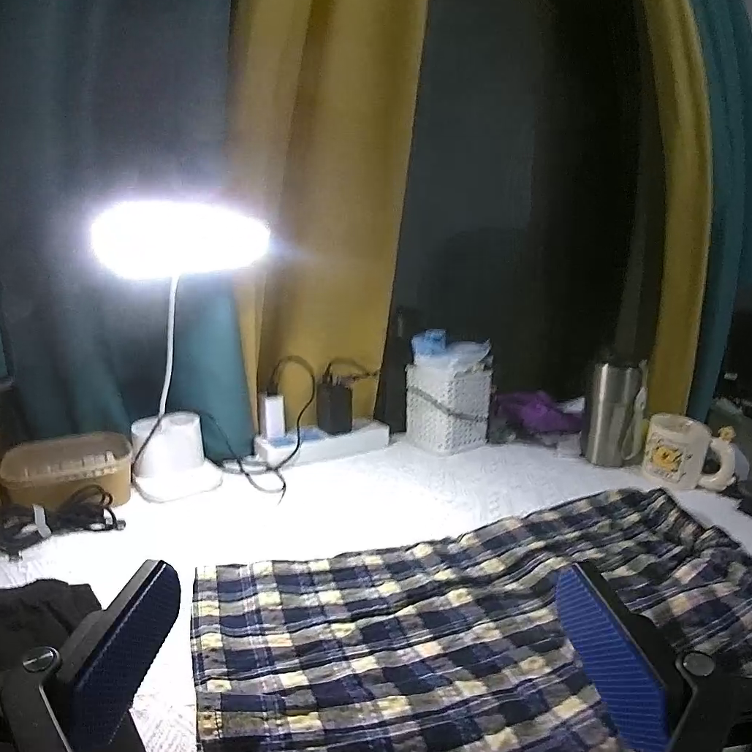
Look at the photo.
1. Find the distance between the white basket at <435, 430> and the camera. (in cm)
Depth: 63.7 cm.
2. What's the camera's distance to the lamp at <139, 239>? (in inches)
Its depth is about 12.6 in.
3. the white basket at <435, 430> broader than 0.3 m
No
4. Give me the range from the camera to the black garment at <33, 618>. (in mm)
Roughly 238 mm from the viewpoint.
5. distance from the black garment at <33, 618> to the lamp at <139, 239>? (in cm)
Roughly 31.4 cm.
